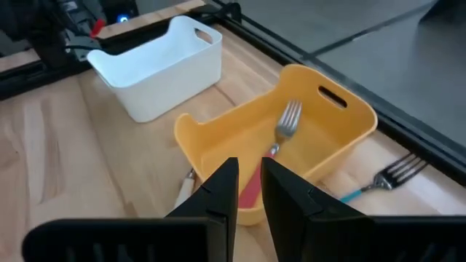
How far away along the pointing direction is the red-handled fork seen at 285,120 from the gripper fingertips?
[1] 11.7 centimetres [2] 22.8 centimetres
2
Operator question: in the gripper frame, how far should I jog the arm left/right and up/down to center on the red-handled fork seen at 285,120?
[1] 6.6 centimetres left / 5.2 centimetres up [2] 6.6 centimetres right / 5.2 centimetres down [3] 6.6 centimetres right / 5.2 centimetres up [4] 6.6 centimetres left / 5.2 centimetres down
2
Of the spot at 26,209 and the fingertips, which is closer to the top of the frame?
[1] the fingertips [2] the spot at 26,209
1
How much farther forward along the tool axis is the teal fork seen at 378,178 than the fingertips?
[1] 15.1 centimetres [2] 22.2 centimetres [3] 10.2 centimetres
1
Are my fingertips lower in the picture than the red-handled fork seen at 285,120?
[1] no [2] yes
2
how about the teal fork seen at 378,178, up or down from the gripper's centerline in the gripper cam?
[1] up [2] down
2
